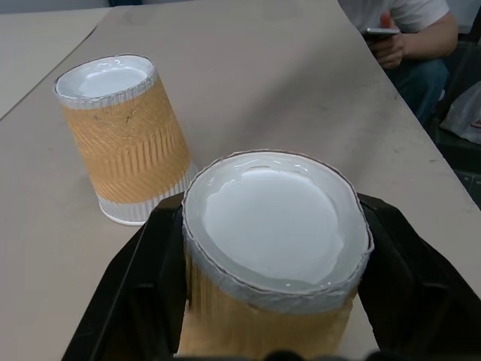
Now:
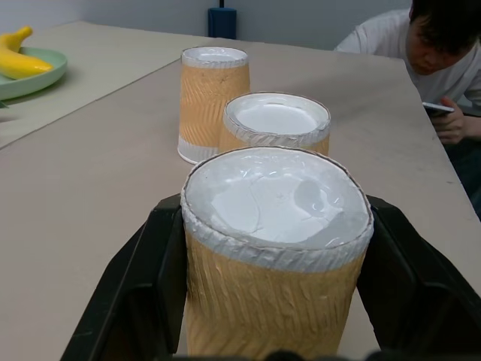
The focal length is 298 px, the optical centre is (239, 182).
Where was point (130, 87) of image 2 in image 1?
[16, 112]
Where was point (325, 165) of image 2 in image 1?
moved
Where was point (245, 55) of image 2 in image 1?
[150, 65]
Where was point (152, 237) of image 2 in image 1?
on the gripper
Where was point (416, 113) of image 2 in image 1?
[368, 65]
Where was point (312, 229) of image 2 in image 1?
moved
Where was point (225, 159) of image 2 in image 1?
moved
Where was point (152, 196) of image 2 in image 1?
[82, 302]
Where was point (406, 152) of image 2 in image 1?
[374, 127]
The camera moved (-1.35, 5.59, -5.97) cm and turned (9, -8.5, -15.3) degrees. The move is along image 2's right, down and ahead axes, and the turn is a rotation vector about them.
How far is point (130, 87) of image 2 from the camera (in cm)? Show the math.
Match in image 1: (16, 112)
Lens distortion: small
With the camera's turn undone = (16, 112) rotated by (-9, 8.5, 15.3) degrees = (101, 120)
Shift in y = 120 − 87 = 33 px
Pixels from centre = 120 − 182 = -62 px
Depth = (focal length × move down − pixels from centre × move ahead) / shift = (298 × 5.59 − (-62) × (-5.97)) / 33 = (1665.82 − 370.14) / 33 = 1295.68 / 33 = 39.3 cm
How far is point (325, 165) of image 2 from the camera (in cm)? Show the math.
Match in image 1: it moved, so can't triangulate
Depth ≈ 9.1 cm
